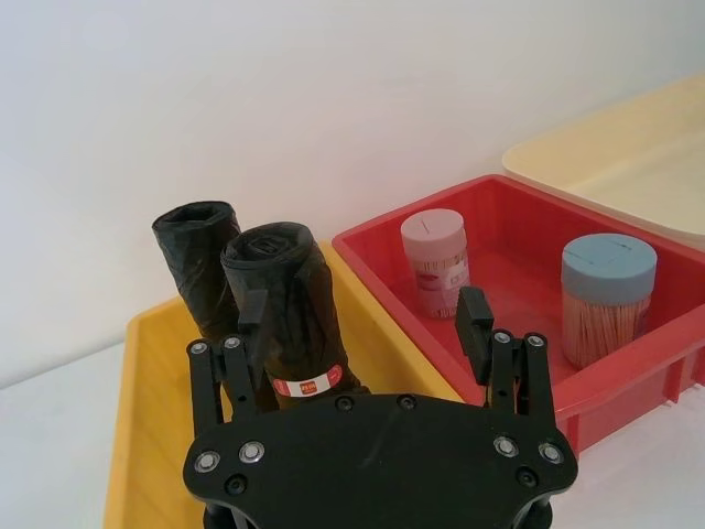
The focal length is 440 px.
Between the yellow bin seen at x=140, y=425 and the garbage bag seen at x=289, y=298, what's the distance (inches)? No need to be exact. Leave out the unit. 6
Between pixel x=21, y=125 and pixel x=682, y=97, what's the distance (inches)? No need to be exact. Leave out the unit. 27
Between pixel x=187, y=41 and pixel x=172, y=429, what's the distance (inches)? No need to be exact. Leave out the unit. 12
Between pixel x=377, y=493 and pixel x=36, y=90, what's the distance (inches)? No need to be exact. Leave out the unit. 15
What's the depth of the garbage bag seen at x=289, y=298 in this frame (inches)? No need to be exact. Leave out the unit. 7
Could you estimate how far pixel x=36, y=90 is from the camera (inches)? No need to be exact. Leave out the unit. 13
